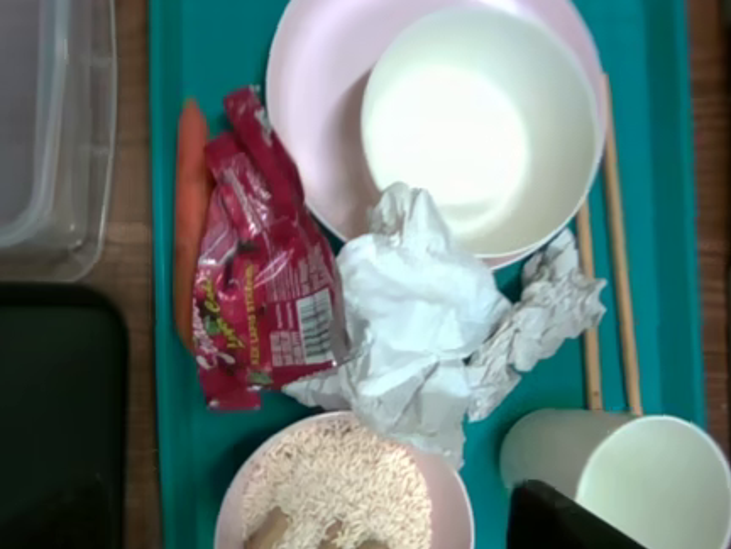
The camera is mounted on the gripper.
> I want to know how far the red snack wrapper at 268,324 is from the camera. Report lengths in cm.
25.0
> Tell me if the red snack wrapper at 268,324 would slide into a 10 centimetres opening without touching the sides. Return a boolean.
true
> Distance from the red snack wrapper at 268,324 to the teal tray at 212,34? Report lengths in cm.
16.0
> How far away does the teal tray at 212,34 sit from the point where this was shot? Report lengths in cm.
28.9
